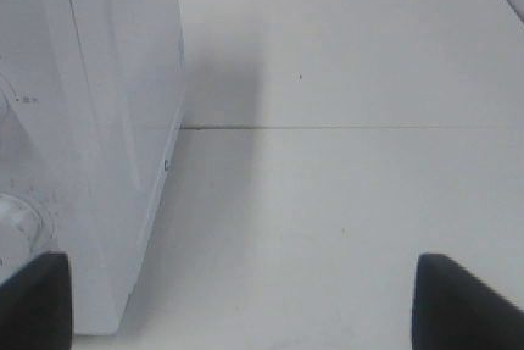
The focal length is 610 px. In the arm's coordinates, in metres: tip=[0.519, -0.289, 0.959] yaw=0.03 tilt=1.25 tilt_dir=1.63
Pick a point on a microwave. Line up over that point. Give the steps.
Microwave: at (20, 49)
Spot straight below the gripper: below the image
Offset right in the image ~ -0.101 m
Offset up in the image ~ 0.165 m
Image right, in the arm's axes = (cos(yaw), sin(yaw)) = (cos(0.03), sin(0.03)) = (1.000, 0.030)
Image up, in the arm's axes = (-sin(yaw), cos(yaw)) = (-0.030, 1.000)
Move = offset right * image right + offset up * image up = -0.101 * (1.000, 0.030) + 0.165 * (-0.030, 1.000) = (-0.106, 0.162) m
New position = tip + move = (0.519, -0.289) + (-0.106, 0.162) = (0.413, -0.127) m
Distance to move = sqrt((-0.106)**2 + 0.162**2) = 0.194 m
Lined up before moving (within 0.02 m)? 0.194 >= 0.02, so no
